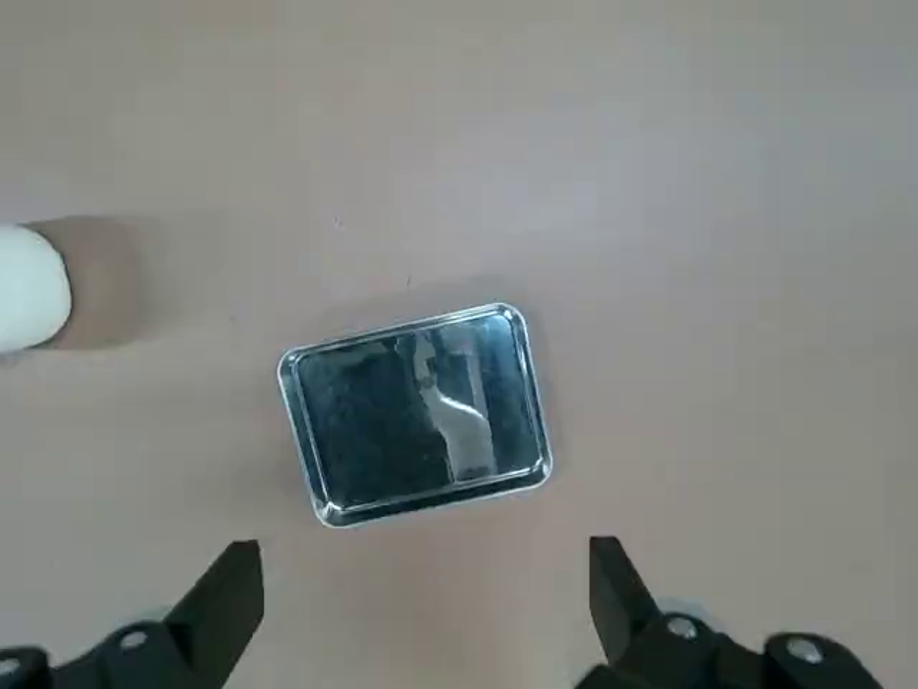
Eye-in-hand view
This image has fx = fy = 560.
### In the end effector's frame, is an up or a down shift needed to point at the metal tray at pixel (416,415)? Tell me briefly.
It's down.

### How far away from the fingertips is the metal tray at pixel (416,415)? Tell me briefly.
The metal tray sits 44.5 centimeters from the gripper's fingertips.

